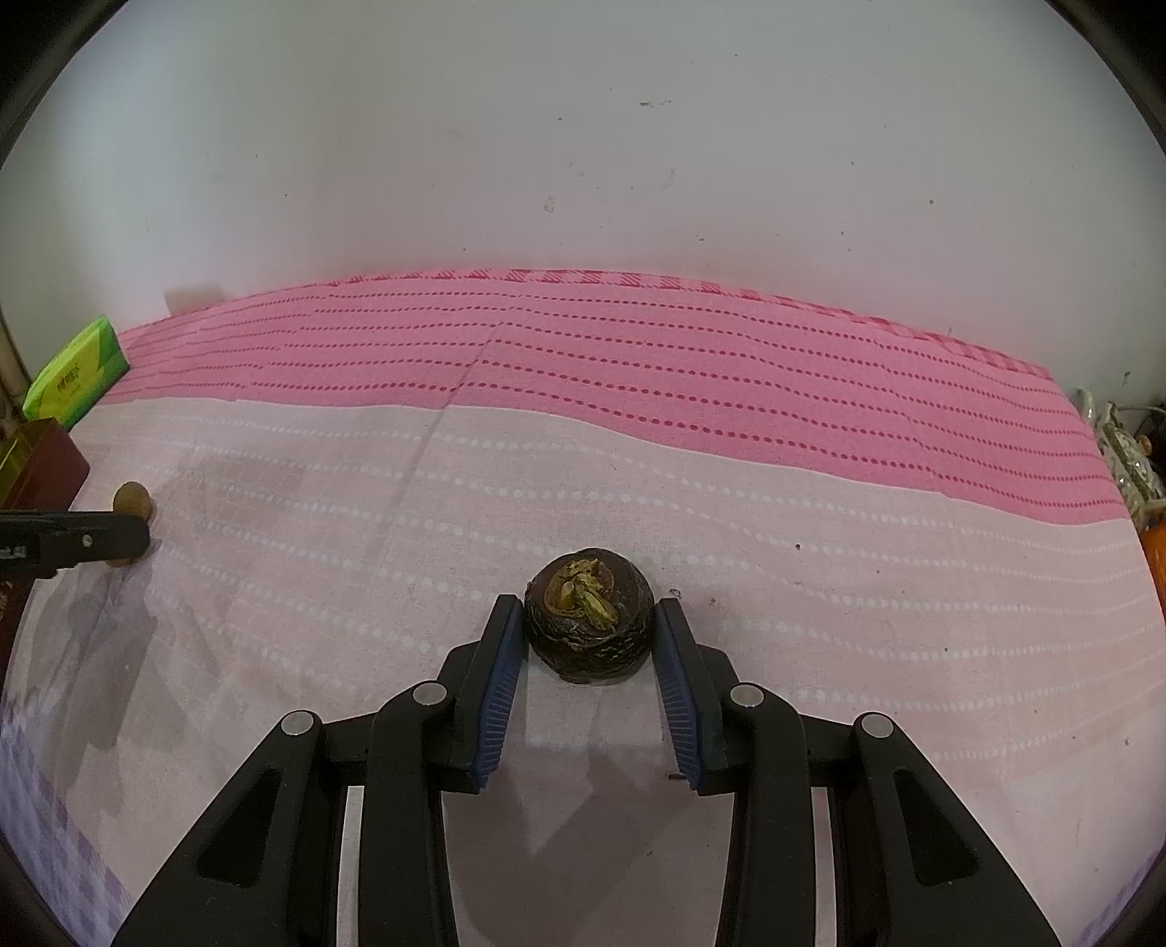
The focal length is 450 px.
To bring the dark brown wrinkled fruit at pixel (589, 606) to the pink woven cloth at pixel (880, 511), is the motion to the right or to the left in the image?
right
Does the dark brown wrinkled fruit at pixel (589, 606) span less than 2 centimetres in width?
no
